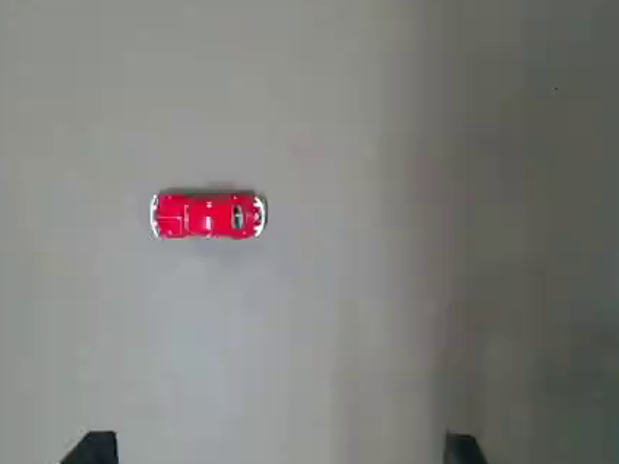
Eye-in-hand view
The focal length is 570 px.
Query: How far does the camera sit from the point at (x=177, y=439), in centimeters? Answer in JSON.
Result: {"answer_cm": 63.0}
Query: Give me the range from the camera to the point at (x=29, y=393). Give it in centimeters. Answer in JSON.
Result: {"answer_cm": 62.6}
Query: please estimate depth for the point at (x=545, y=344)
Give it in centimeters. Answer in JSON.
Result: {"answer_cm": 61.0}
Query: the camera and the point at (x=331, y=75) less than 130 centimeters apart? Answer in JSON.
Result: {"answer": true}
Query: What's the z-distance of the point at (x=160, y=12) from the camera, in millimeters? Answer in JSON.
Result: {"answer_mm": 576}
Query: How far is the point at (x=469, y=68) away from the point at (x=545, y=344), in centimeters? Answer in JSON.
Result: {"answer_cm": 30.5}
